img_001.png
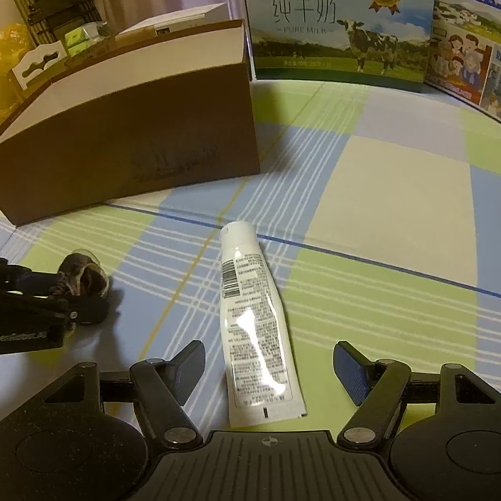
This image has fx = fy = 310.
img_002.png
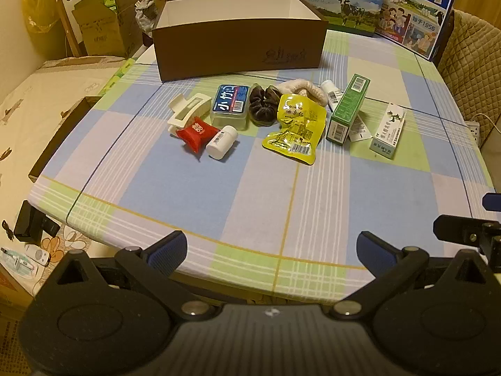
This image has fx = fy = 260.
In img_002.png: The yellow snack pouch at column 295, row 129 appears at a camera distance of 38.2cm.
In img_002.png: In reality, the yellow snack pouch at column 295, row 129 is 7.3cm wide.
